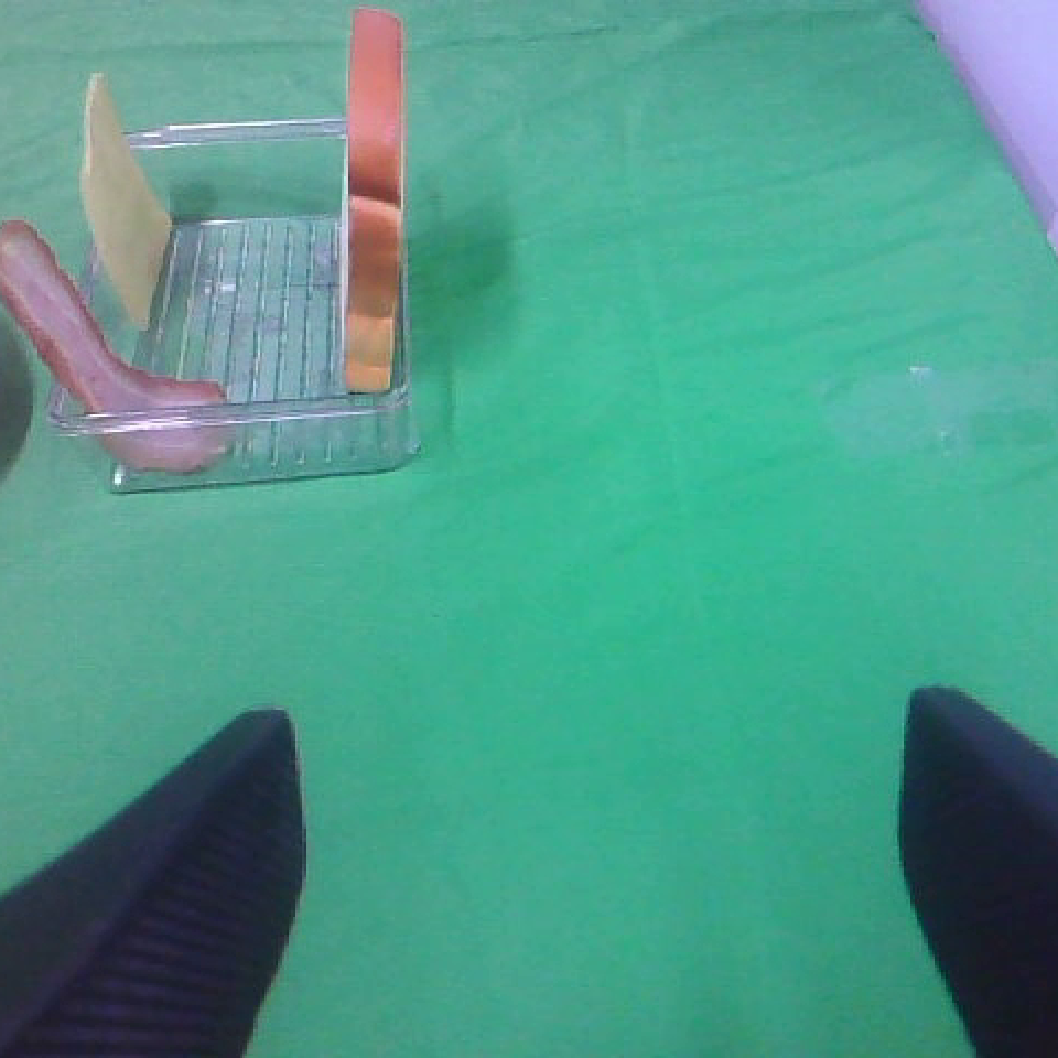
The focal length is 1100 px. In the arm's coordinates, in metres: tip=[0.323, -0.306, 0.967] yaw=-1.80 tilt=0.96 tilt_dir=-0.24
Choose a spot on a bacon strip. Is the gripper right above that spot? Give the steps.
Bacon strip: pixel (27, 276)
Spot straight below the gripper: below the picture
Error right in the picture: about -0.193 m
Error up in the picture: about 0.249 m
Picture right, in the arm's axes = (cos(yaw), sin(yaw)) = (cos(-1.80), sin(-1.80)) = (-0.227, -0.974)
Picture up, in the arm's axes = (-sin(yaw), cos(yaw)) = (0.974, -0.227)
Move = error right * picture right + error up * picture up = -0.193 * (-0.227, -0.974) + 0.249 * (0.974, -0.227) = (0.286, 0.131) m
New position = tip + move = (0.323, -0.306) + (0.286, 0.131) = (0.609, -0.175) m
Length of the move = sqrt(0.286^2 + 0.131^2) = 0.315 m
Lined up (within 0.02 m)? 0.315 >= 0.02, so no
